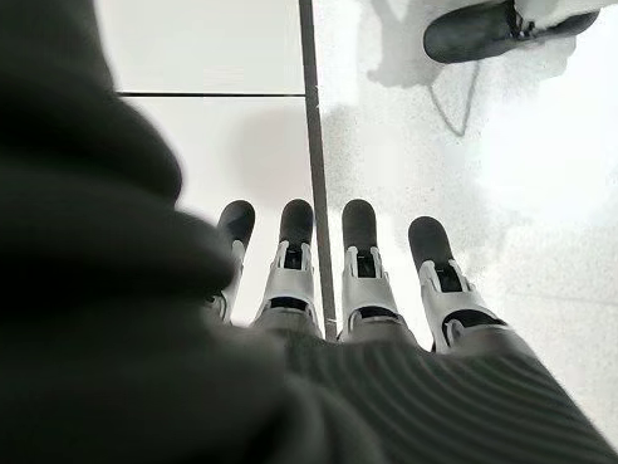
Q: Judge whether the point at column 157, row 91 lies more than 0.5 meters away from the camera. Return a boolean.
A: False
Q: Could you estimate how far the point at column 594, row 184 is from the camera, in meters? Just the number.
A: 0.440
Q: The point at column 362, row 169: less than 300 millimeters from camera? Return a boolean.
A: False
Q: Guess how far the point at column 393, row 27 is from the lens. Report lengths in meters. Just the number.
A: 0.471
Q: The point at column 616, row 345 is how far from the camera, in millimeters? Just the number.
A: 485
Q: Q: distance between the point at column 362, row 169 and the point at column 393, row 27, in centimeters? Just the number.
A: 19.0
